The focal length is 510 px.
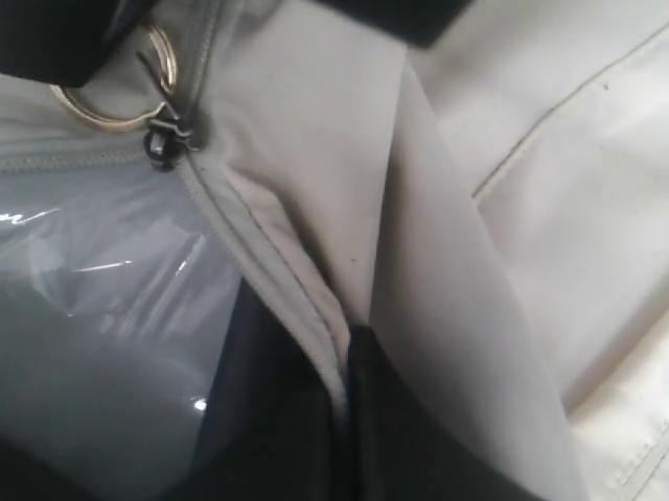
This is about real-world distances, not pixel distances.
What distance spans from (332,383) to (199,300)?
0.054 meters

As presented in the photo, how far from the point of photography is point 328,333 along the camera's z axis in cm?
10.4

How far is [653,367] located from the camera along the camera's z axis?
15.8 centimetres

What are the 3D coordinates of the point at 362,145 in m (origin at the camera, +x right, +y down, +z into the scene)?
(0.008, -0.021, 0.130)

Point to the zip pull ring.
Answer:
[100,123]

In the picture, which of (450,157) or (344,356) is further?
(450,157)

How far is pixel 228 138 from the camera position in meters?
0.123

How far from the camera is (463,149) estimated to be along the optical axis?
0.144 metres

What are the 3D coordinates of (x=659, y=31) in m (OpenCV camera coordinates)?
(0.097, -0.058, 0.154)

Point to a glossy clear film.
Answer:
(94,292)

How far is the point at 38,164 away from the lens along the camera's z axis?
123 millimetres

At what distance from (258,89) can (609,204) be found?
0.108m

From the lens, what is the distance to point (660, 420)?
16.1 centimetres

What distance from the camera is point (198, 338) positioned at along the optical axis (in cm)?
13.3

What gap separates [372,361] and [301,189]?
4.8cm

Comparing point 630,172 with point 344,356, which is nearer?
point 344,356

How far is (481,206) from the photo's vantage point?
14.6 cm

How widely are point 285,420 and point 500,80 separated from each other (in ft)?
0.363
